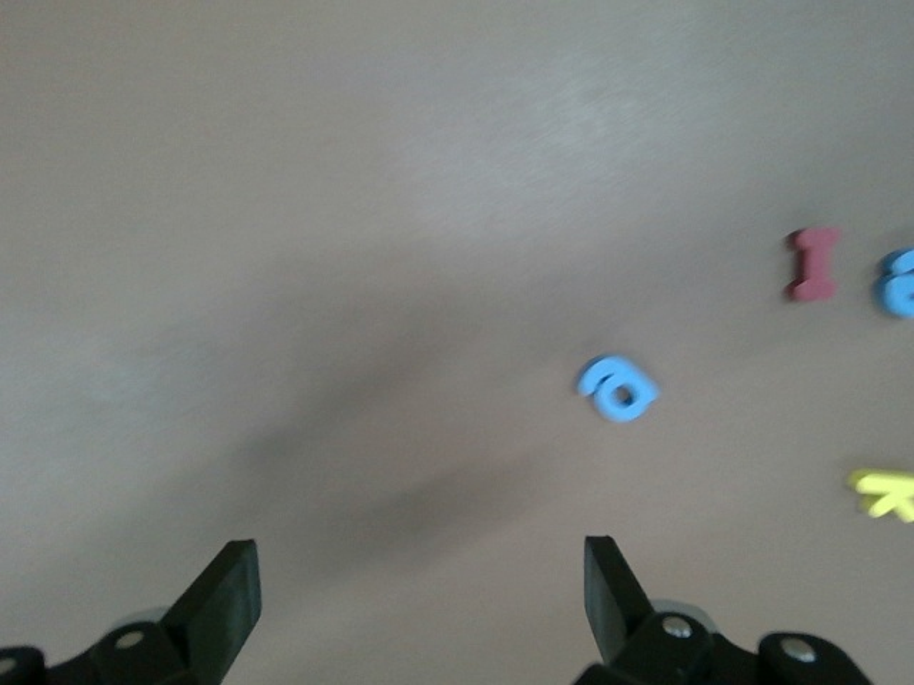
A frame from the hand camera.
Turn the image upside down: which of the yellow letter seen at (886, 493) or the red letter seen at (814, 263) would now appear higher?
the yellow letter
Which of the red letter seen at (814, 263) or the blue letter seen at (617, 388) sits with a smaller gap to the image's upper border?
the red letter
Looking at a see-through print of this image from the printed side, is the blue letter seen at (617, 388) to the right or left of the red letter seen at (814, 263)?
left
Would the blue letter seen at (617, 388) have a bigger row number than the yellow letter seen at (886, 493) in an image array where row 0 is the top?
no
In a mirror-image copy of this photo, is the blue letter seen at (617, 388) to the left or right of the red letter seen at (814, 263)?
right
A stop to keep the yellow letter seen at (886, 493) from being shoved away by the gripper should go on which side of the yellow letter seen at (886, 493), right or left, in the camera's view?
right
